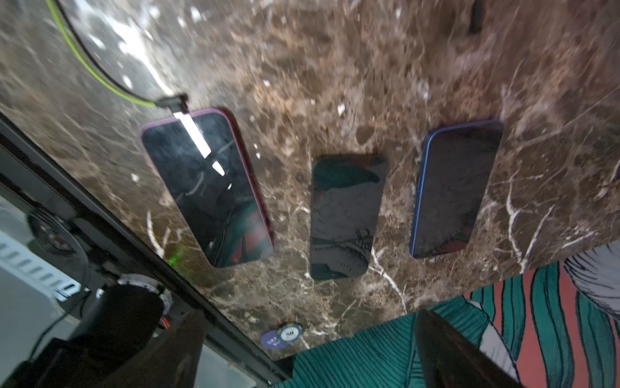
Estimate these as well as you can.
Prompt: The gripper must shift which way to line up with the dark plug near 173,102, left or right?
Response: Left

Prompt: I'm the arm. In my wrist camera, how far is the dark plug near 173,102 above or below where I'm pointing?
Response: Up by 0.077 m

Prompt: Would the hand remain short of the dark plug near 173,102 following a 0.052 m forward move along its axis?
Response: Yes

